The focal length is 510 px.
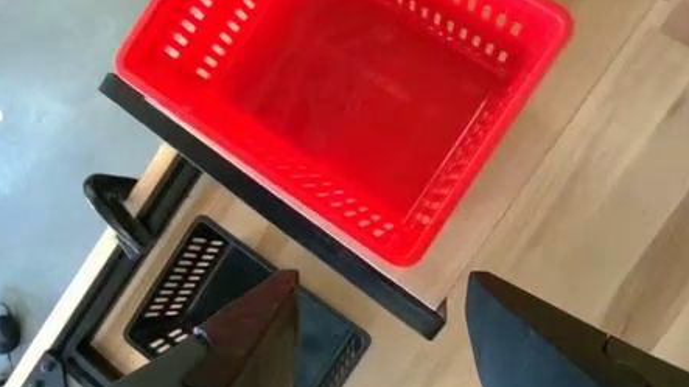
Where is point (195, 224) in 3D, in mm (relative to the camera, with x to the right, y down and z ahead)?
(-112, 24, 378)

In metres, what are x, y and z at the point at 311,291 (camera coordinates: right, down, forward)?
(-0.026, 0.079, 0.403)

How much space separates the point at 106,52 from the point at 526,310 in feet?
4.921

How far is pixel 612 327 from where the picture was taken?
36.0cm

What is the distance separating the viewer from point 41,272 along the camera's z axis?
4.421 ft

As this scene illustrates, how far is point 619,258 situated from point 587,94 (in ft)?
0.409

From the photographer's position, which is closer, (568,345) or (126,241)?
(568,345)

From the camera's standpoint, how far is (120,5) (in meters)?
1.366

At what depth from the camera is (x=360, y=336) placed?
373 millimetres

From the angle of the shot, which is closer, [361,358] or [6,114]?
[361,358]

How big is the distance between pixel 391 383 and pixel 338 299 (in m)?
0.076

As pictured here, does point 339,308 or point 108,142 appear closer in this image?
point 339,308

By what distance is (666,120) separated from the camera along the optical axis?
0.366 m

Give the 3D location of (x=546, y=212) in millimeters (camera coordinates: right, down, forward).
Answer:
(152, 14, 376)

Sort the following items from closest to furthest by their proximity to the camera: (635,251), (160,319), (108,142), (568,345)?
(568,345)
(635,251)
(160,319)
(108,142)

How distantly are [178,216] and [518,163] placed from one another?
28.0 centimetres

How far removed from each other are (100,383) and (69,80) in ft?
3.967

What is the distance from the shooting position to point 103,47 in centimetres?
136.6

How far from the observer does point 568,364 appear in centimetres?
6.7

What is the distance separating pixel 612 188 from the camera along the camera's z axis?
0.369 meters

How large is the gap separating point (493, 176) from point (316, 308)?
0.566 ft

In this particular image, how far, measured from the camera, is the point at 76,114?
1.367m

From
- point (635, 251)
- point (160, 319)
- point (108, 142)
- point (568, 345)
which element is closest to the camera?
point (568, 345)
